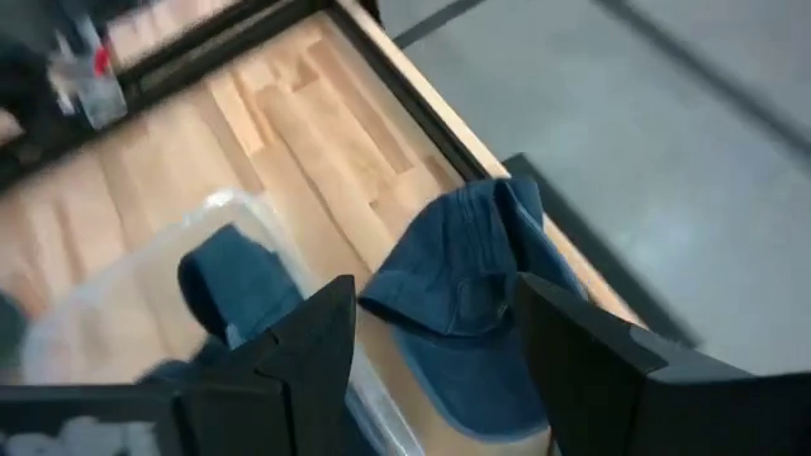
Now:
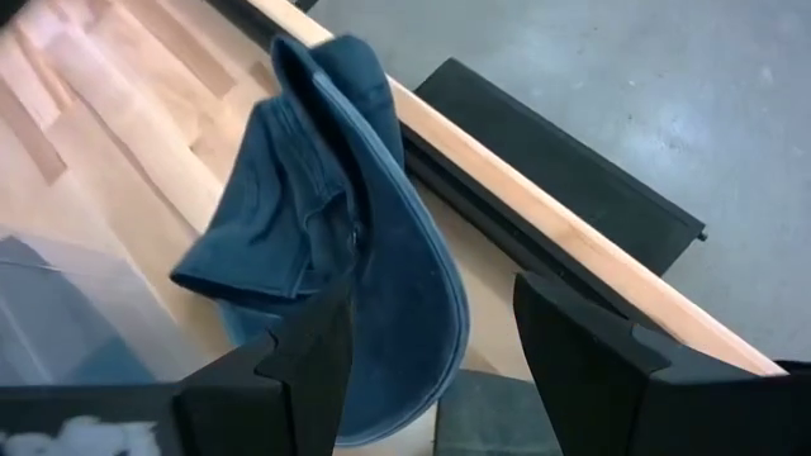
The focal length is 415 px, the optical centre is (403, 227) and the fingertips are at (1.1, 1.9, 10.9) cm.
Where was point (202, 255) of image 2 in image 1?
[389, 290]
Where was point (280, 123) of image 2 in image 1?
[461, 214]
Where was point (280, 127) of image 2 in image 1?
[460, 216]
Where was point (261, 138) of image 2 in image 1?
[439, 218]
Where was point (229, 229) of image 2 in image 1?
[403, 275]
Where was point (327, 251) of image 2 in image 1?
[473, 308]
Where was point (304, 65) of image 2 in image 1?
[511, 197]
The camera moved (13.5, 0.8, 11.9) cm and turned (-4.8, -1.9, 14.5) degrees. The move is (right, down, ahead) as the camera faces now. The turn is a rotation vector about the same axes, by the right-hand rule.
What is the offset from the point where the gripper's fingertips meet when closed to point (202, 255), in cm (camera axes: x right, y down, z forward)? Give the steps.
Same point in image 1: (389, 290)
Lens distortion: small
Without the rotation = (389, 290) rotated by (4.8, 1.9, -14.5) degrees = (414, 255)
Parallax in x = 414 - 202 = 212 px
Pixels from centre = 414 - 403 = 11 px
Depth = (focal length · move right - pixels from centre · move ahead) / parallax = (415 · 13.5 - 11 · 11.9) / 212 = (5602.5 - 130.9) / 212 = 5471.6 / 212 = 25.8 cm
Right of the camera = (x - centre x) · depth / focal length = (202 - 403) · 25.8 / 415 = -12.5 cm
Down from the camera = (y - centre y) · depth / focal length = (255 - 227) · 25.8 / 415 = 1.7 cm
From the fingertips = (right, down, depth) - fingertips = (-12.5, 1.7, 25.8) - (1.1, 1.9, 10.9) = (-13.6, -0.2, 14.9) cm
Between the fingers? no
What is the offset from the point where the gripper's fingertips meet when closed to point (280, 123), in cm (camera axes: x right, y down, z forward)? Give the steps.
Same point in image 1: (461, 214)
Lens distortion: small
Without the rotation = (461, 214) rotated by (4.8, 1.9, -14.5) degrees = (466, 163)
Parallax in x = 466 - 280 = 186 px
Pixels from centre = 466 - 403 = 63 px
Depth = (focal length · move right - pixels from centre · move ahead) / parallax = (415 · 13.5 - 63 · 11.9) / 186 = (5602.5 - 749.7) / 186 = 4852.8 / 186 = 26.1 cm
Right of the camera = (x - centre x) · depth / focal length = (280 - 403) · 26.1 / 415 = -7.7 cm
Down from the camera = (y - centre y) · depth / focal length = (123 - 227) · 26.1 / 415 = -6.5 cm
From the fingertips = (right, down, depth) - fingertips = (-7.7, -6.5, 26.1) - (1.1, 1.9, 10.9) = (-8.8, -8.4, 15.2) cm
Between the fingers? no
